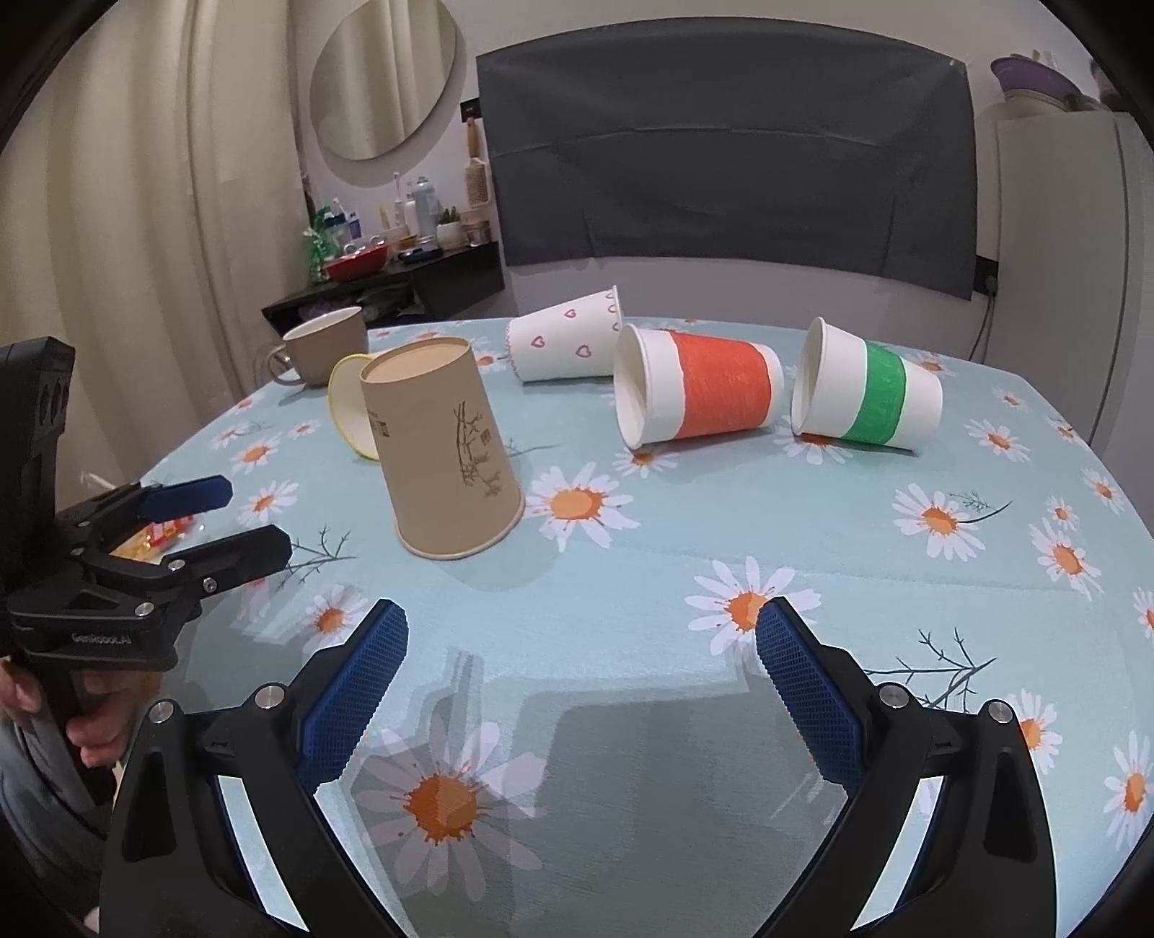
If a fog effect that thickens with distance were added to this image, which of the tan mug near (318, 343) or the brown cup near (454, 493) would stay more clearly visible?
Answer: the brown cup
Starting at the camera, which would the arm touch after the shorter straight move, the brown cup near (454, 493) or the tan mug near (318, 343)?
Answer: the brown cup
